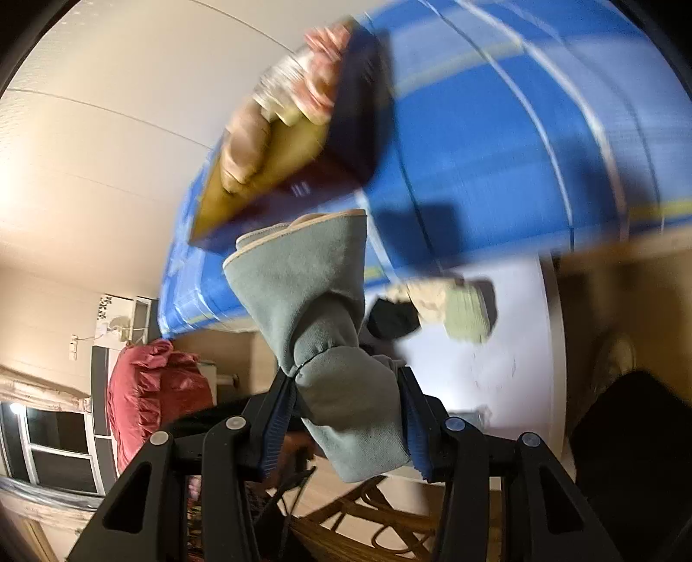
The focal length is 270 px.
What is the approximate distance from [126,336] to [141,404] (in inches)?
71.05

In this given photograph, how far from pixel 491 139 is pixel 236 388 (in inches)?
43.84

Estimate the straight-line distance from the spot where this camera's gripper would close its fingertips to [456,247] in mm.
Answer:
97

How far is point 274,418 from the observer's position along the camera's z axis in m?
0.08

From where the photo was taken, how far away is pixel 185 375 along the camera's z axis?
76.8cm

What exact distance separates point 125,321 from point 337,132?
2677mm

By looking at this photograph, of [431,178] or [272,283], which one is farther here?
[431,178]

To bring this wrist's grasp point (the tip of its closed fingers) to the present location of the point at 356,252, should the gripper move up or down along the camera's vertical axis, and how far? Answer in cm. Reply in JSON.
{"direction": "up", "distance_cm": 5.7}

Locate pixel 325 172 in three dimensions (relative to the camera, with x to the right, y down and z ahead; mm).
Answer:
(-11, -81, 152)

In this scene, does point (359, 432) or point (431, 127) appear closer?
point (359, 432)

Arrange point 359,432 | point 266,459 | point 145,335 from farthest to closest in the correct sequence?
point 145,335, point 359,432, point 266,459

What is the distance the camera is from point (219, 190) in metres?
0.33

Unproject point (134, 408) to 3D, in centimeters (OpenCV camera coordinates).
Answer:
(-67.1, 34.3, 61.1)

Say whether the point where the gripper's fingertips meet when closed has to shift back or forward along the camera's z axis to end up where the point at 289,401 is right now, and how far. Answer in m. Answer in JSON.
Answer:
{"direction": "back", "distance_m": 0.034}

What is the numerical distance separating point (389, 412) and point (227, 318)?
0.35 meters

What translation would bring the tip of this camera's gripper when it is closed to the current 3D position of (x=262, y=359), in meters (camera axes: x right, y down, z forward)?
(-0.295, 0.175, 0.794)

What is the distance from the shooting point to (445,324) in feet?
1.15

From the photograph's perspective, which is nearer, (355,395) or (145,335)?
(355,395)

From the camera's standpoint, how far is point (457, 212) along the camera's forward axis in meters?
0.14

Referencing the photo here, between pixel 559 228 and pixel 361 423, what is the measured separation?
14.1 centimetres

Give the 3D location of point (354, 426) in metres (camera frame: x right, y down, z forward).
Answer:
(0.004, 0.048, 0.094)

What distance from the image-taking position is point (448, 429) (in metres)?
0.07

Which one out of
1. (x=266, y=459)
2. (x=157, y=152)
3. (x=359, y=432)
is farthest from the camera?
(x=157, y=152)

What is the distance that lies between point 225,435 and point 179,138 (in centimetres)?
78.3

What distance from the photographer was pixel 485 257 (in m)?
0.14

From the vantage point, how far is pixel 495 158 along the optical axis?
0.12 meters

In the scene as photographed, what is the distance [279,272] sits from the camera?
104 mm
